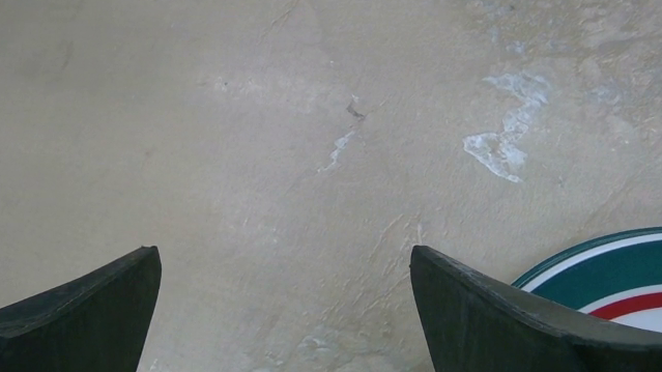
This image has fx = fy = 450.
Looking down the gripper's axis, the fingertips are behind the plate at pixel (x=636, y=277) by 0.010 m.
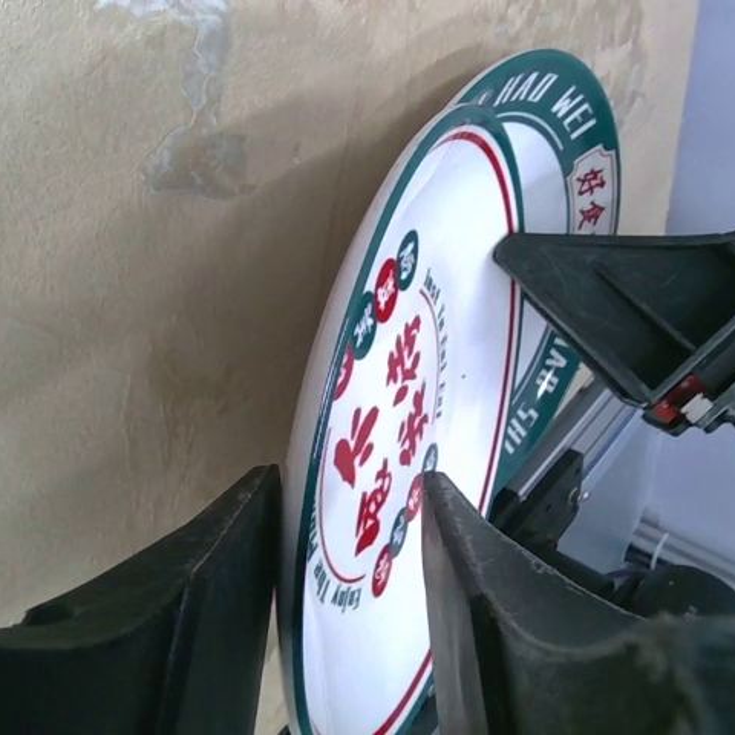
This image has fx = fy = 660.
Looking down the gripper's axis, the fingertips are behind the white red-dotted plate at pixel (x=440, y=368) by 0.087 m.
